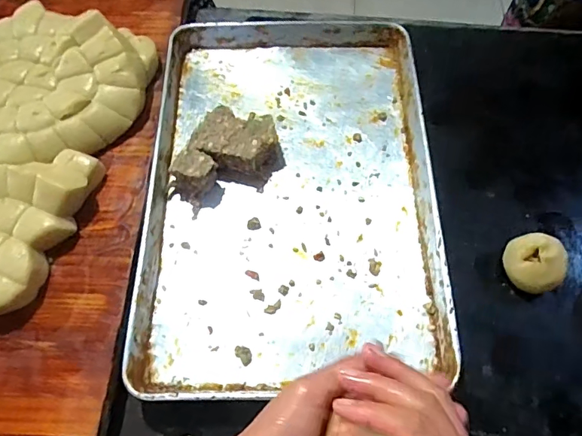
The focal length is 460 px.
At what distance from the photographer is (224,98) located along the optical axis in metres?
0.79

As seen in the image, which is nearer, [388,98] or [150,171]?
[150,171]

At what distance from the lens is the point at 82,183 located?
639 mm

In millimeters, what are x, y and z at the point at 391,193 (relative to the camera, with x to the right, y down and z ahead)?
(151, -37, 697)

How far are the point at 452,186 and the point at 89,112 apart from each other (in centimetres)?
54.4

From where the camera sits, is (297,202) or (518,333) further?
(297,202)

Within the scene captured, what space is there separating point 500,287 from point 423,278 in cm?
10.5

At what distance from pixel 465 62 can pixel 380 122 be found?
0.19m

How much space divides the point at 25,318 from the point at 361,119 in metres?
0.57

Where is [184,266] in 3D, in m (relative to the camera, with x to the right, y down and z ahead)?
(-0.151, 0.069, 0.654)

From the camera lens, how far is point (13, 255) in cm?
58.2

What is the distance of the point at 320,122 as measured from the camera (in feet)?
2.48

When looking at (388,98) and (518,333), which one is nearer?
(518,333)

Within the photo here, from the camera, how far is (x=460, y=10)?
177.5 cm

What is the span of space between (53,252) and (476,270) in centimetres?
57.7

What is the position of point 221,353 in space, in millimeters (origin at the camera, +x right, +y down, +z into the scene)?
(-89, 175, 596)

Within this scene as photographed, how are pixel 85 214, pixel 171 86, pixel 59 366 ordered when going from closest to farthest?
pixel 59 366 → pixel 85 214 → pixel 171 86

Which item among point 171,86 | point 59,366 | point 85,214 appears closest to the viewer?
point 59,366

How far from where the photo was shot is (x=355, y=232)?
67.1 cm

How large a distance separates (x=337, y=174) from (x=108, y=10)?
20.90 inches

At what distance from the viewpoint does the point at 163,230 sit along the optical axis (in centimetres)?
67.0

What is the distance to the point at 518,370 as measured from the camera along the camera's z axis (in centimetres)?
58.7

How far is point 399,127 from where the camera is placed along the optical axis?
748mm
